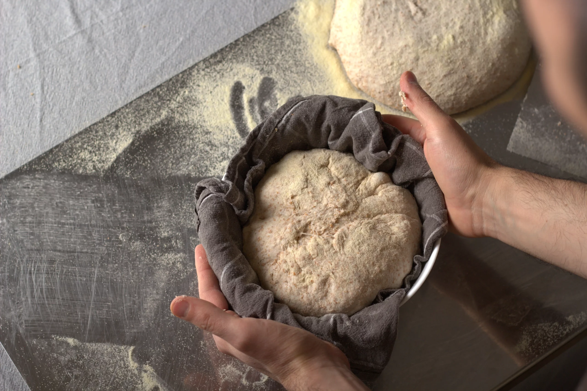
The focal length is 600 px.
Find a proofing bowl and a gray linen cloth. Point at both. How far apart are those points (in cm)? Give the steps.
Proofing bowl: pixel (423, 273), depth ≈ 47.4 cm
Gray linen cloth: pixel (240, 203), depth ≈ 49.0 cm
Difference in the image plane ≈ 15.5 cm
Depth difference = 49.0 - 47.4 = 1.6 cm
Total distance = sqrt(difference in the image plane^2 + depth difference^2) = sqrt(15.5^2 + 1.6^2) = 15.6 cm
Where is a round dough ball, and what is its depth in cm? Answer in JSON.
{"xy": [330, 232], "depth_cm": 48.5}
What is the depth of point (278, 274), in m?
0.476
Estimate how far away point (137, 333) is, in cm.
53.9
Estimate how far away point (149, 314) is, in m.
0.546
